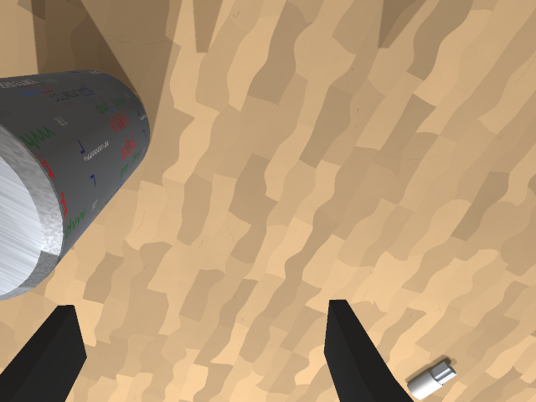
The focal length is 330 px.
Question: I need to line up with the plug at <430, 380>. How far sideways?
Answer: About 17.7 centimetres right, I think.

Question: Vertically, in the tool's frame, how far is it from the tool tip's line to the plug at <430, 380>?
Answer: Go 16.9 centimetres down.

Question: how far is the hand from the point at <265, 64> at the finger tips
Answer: Looks like 14.8 centimetres.

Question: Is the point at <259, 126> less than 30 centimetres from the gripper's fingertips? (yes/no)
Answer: Yes

